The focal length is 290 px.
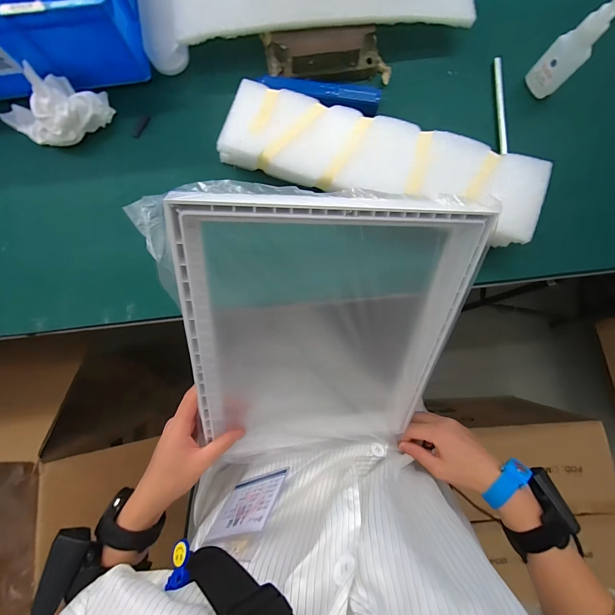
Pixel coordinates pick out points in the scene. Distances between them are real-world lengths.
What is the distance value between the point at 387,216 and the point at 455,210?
0.210 feet

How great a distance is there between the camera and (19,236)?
0.325 m

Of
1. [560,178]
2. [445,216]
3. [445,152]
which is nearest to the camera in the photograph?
[445,216]

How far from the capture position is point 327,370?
1.257 feet

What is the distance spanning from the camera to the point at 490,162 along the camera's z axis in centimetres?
29.2

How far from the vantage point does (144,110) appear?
34.3 centimetres

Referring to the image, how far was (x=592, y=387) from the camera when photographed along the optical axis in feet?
2.994

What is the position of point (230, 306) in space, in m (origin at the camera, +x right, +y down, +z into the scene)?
(-0.084, -0.002, 0.319)

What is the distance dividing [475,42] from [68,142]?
18.88 inches

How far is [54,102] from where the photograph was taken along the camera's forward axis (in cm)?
30.4

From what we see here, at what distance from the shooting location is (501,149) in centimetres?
33.4

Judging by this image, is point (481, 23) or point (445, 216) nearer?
point (445, 216)

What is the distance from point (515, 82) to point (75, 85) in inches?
19.73

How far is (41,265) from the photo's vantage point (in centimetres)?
32.5

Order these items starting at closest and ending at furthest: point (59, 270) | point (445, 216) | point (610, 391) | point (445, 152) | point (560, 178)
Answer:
point (445, 216) → point (445, 152) → point (59, 270) → point (560, 178) → point (610, 391)

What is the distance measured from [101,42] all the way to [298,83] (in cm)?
20.1

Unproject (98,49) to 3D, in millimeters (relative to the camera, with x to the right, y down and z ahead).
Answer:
(-214, -264, 299)

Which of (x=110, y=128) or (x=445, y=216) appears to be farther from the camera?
(x=110, y=128)

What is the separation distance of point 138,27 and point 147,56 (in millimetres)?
25

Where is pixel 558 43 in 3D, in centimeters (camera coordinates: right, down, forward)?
(25.7, -27.0, 29.9)

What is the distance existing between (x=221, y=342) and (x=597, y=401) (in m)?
1.177

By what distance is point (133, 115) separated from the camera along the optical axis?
34.0 cm

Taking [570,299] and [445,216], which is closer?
[445,216]
